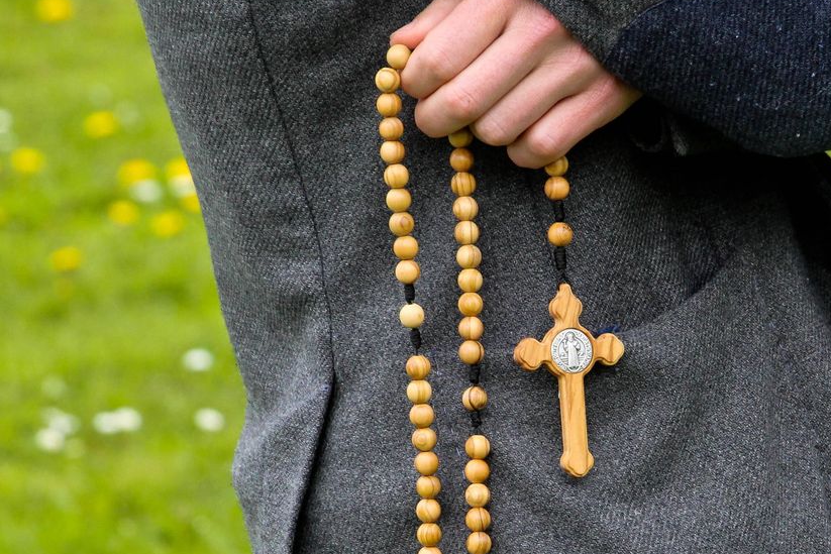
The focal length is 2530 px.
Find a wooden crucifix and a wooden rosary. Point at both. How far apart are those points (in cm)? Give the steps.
Wooden crucifix: at (568, 371), depth ≈ 91.5 cm
Wooden rosary: at (532, 353), depth ≈ 91.5 cm
Difference across the image ≈ 1.5 cm
Depth difference = 91.5 - 91.5 = 0.0 cm
Straight-line distance = √(difference across the image² + depth difference²) = √(1.5² + 0.0²) = 1.5 cm
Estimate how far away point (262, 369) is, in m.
0.974
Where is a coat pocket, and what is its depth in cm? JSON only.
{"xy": [690, 539], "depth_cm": 92.8}
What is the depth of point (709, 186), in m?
0.957
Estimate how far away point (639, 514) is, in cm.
92.5
